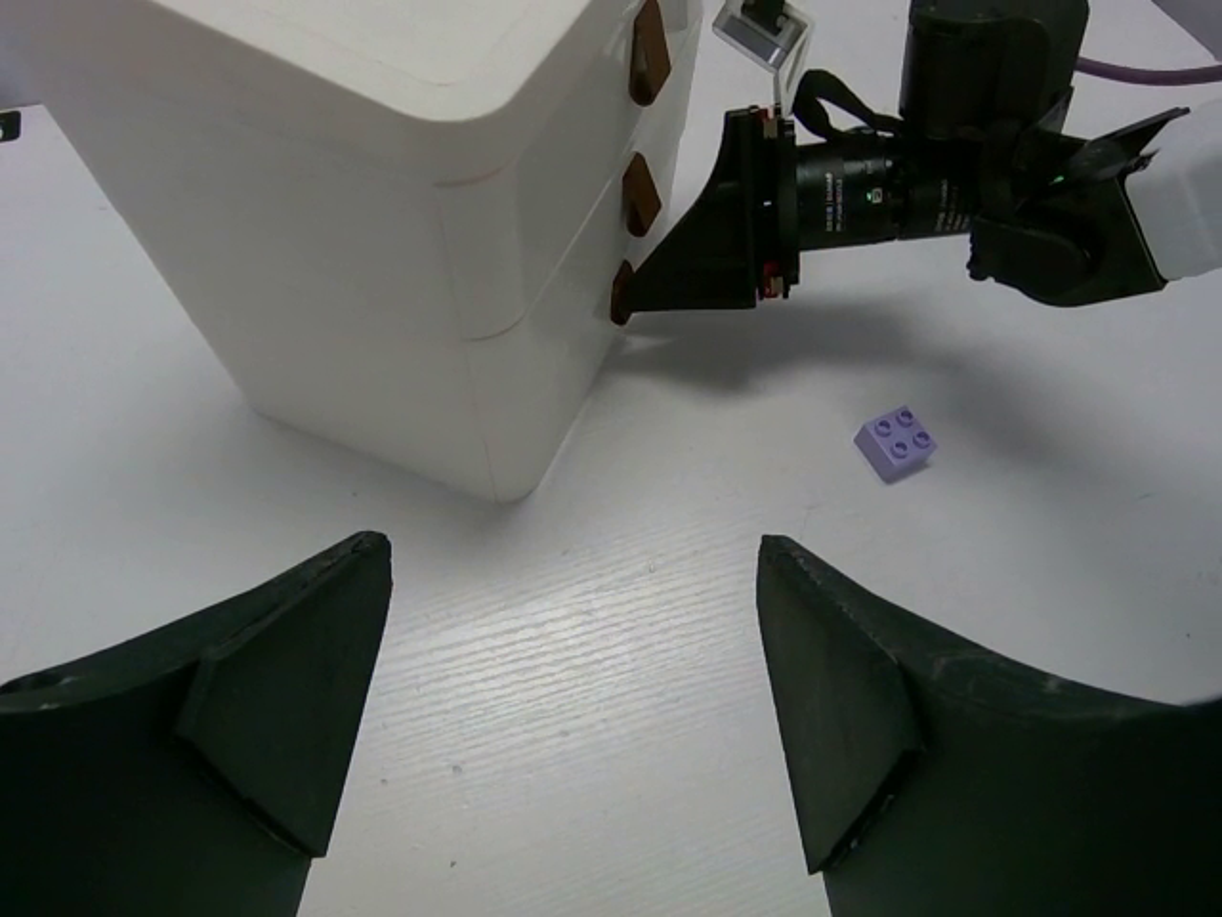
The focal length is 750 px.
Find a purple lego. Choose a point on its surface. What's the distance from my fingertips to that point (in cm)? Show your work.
Where the fingertips would meet: pixel (569, 550), depth: about 14.9 cm
Purple lego: pixel (892, 440), depth: about 43.4 cm
Forward = object depth - fingertip depth = 43.4 - 14.9 = 28.5 cm
Right of the fingertips: about 17.7 cm
Down from the fingertips: about -3.2 cm
Distance = sqrt(forward^2 + right^2 + down^2) = sqrt(28.5^2 + 17.7^2 + (-3.2)^2) = 33.7 cm
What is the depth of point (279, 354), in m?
0.36
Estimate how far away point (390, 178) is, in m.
0.23
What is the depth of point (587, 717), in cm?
37.4
